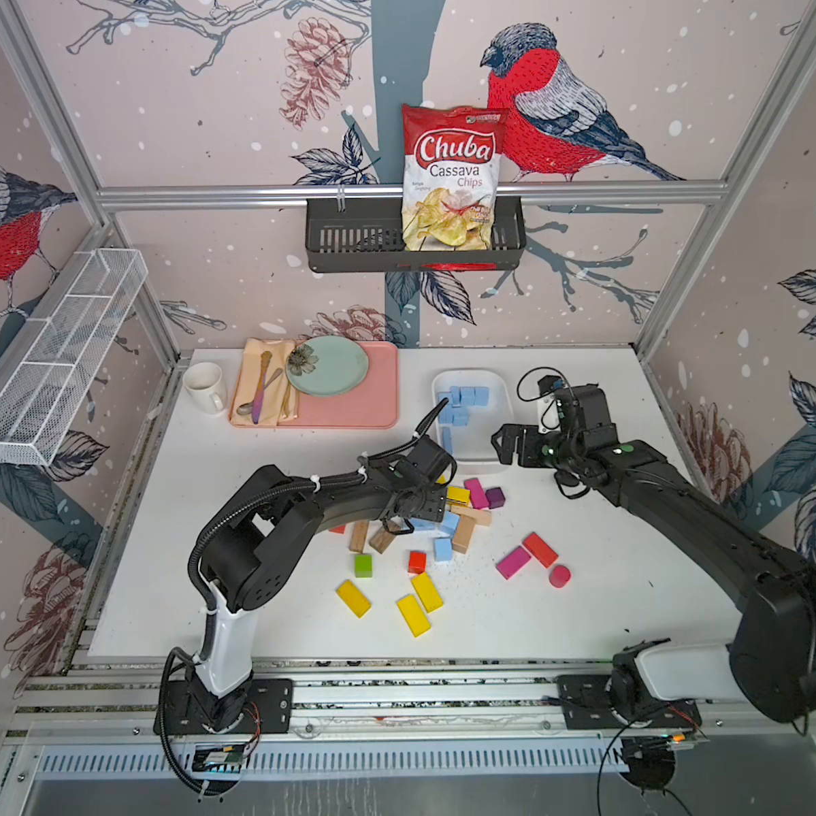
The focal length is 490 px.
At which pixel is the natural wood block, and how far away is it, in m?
(465, 531), 0.911 m
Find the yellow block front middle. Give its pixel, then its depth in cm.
(416, 620), 82.6 cm
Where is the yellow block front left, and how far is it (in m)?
(360, 606), 0.837 m
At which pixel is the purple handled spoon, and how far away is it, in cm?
(256, 408), 110.6 cm
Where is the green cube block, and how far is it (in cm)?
(363, 564), 87.9 cm
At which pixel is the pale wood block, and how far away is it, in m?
(480, 516), 0.936 m
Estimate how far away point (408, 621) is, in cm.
82.1
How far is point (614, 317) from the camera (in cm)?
120.7
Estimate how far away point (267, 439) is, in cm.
107.0
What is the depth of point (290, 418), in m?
1.084
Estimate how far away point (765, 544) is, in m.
0.476
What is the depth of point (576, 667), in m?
0.799
